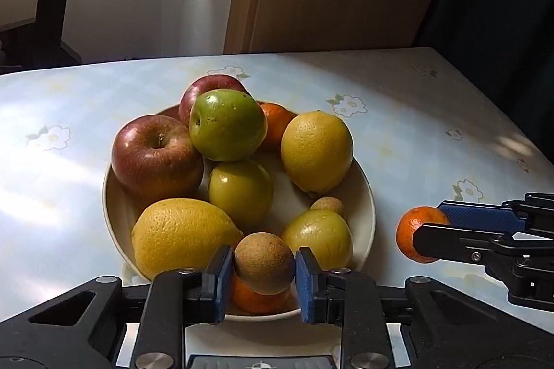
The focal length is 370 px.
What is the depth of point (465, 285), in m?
0.260
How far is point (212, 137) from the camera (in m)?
0.216
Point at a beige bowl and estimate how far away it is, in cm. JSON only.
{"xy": [354, 191], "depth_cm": 28.4}
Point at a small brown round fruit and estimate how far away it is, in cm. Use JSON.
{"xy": [262, 257], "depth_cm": 13.5}
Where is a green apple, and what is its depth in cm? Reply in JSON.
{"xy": [226, 120], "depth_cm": 21.4}
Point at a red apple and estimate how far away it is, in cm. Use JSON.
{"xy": [155, 160], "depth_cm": 21.7}
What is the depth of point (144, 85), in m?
0.360
